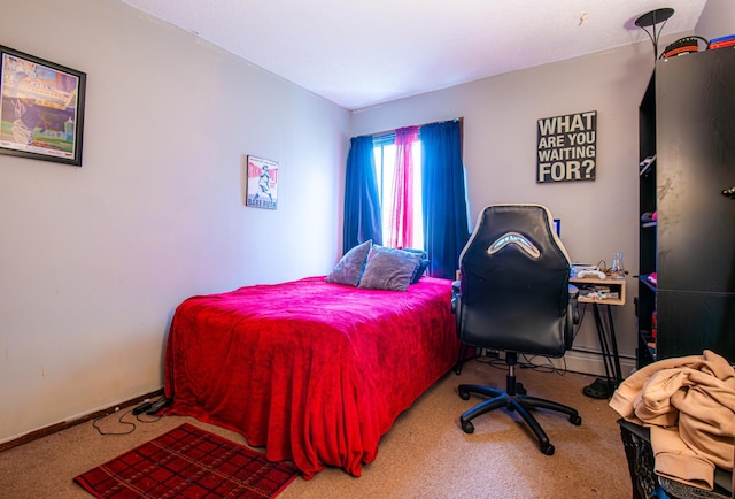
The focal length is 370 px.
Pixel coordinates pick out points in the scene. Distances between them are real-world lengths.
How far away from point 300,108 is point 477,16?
1.80 metres

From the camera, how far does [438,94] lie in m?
3.63

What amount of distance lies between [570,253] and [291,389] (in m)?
2.49

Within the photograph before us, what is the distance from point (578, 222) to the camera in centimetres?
298

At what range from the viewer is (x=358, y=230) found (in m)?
4.00

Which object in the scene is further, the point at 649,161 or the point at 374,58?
the point at 374,58

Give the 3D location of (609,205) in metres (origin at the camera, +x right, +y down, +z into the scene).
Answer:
(1.90, -0.35, 2.87)

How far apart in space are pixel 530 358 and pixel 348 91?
304cm

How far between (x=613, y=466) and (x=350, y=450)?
123 cm

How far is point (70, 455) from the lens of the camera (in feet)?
5.80

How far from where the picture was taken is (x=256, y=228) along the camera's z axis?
124 inches

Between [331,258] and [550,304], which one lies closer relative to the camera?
[550,304]

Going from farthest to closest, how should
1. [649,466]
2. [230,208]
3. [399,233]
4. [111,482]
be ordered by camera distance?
[399,233], [230,208], [111,482], [649,466]

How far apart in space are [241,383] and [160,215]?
1.29 meters

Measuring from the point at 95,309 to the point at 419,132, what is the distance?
3.02 metres

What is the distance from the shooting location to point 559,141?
9.94ft

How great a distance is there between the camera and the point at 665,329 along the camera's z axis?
1718mm

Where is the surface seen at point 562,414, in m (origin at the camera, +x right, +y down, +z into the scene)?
(1.18, 1.00, 2.21)

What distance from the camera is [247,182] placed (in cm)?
303

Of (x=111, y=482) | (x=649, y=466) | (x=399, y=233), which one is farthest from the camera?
(x=399, y=233)

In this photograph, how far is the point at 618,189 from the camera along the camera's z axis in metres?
2.83

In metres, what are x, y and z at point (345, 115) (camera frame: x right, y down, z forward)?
(-0.26, -1.53, 4.17)

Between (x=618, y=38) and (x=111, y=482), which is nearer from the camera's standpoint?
(x=111, y=482)
